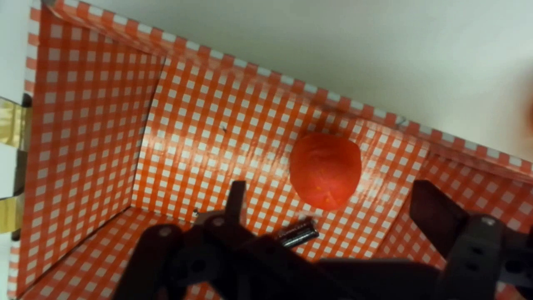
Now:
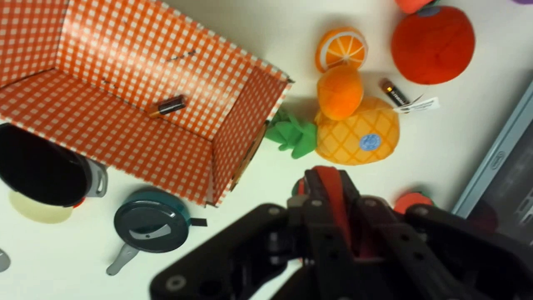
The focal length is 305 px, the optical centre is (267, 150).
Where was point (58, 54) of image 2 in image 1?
[134, 187]
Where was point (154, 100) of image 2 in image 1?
[268, 229]
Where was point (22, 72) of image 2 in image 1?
[88, 228]
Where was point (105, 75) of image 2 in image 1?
[198, 204]
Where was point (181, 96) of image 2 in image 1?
[310, 219]
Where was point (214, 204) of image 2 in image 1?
out of view
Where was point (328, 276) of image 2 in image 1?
on the gripper
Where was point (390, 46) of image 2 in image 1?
out of view
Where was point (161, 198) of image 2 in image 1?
out of view
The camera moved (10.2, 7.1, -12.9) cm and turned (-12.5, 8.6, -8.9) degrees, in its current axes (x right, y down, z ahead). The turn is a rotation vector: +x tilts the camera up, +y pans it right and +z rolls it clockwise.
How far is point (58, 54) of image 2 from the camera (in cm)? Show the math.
In image 1: (134, 187)
Lens distortion: small
Corrected for the turn = (134, 187) rotated by (12.5, -8.6, 8.9) degrees = (75, 94)
Parallax in y = 94 - 54 = 40 px
Pixels from centre = 94 - 150 = -56 px
Depth = (focal length * move down - pixels from centre * move ahead) / parallax = (305 * 7.1 - (-56) * (-12.9)) / 40 = (2165.5 - 722.4) / 40 = 1443.1 / 40 = 36.1 cm
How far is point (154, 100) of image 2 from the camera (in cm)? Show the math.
In image 1: (268, 229)
Lens distortion: small
Corrected for the turn = (268, 229) rotated by (12.5, -8.6, 8.9) degrees = (216, 157)
Parallax in x = 216 - 154 = 62 px
Pixels from centre = 216 - 267 = -51 px
Depth = (focal length * move right - pixels from centre * move ahead) / parallax = (305 * 10.2 - (-51) * (-12.9)) / 62 = (3111 - 657.9) / 62 = 2453.1 / 62 = 39.6 cm
